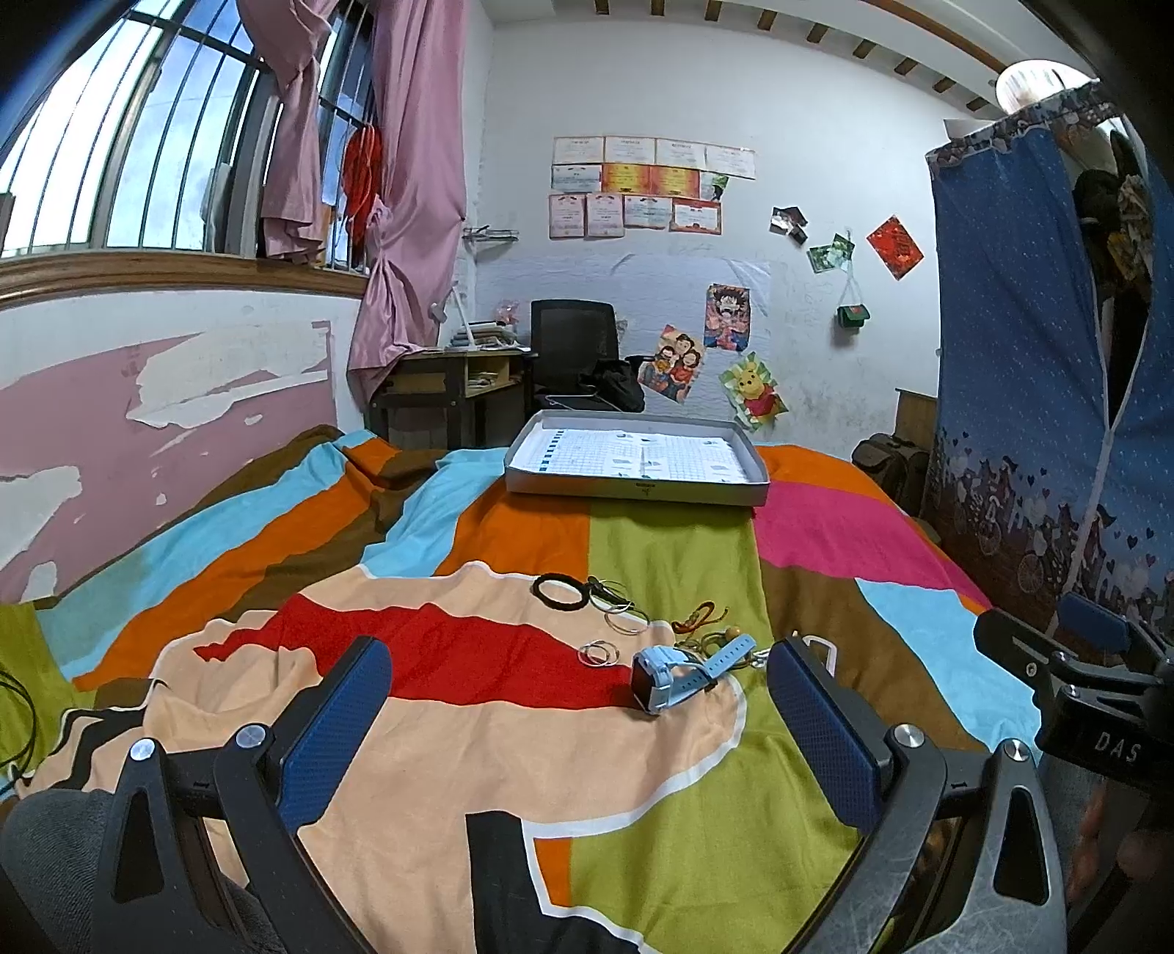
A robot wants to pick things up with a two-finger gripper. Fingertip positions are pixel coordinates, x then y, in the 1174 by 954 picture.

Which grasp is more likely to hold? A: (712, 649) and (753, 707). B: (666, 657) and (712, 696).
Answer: B

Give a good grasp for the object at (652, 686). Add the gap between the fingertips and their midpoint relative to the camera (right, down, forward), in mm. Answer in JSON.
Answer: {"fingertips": [[623, 666], [663, 719]], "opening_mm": 65, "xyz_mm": [48, 137, 324]}

